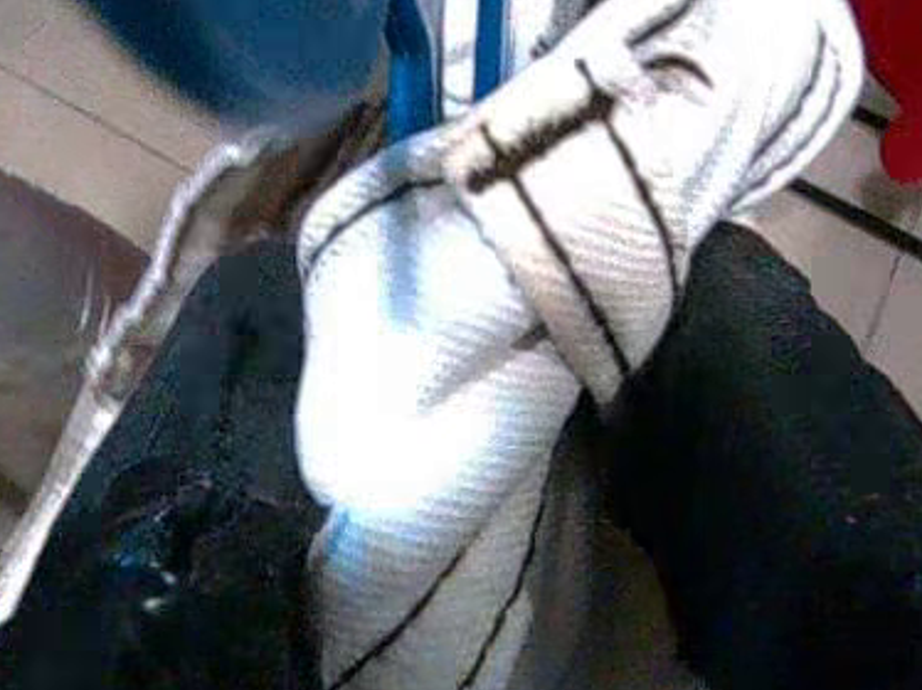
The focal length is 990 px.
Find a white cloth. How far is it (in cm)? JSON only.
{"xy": [496, 264], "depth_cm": 6.0}
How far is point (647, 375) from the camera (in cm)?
7.0
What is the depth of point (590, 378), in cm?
6.4
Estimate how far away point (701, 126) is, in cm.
6.4
